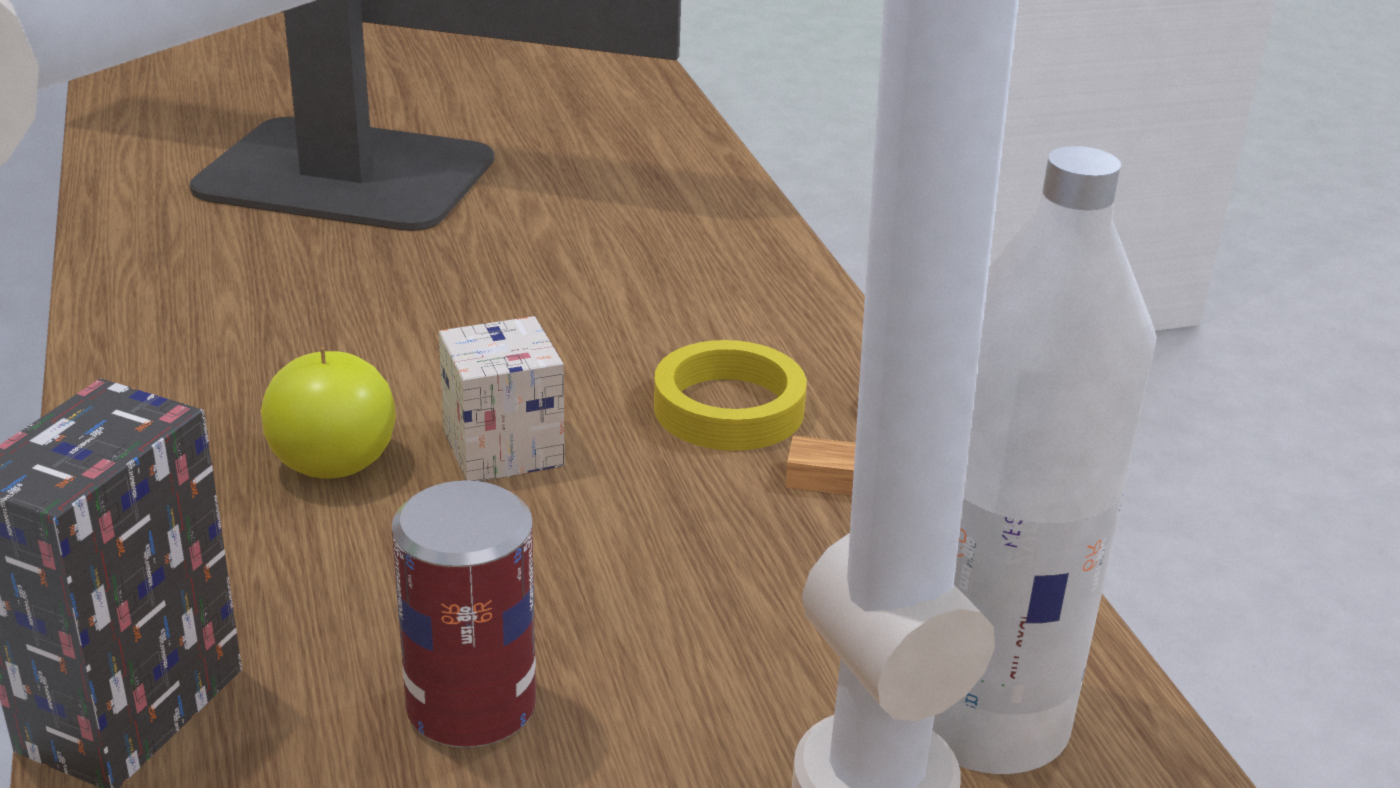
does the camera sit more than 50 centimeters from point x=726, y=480 Yes
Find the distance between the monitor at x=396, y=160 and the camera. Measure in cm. About 137.7 centimeters
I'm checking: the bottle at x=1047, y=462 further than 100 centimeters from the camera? No
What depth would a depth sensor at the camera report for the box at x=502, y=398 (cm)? About 96.9 centimeters
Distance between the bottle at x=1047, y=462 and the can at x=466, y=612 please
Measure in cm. About 27.5 centimeters
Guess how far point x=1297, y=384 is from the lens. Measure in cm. About 264.6 centimeters
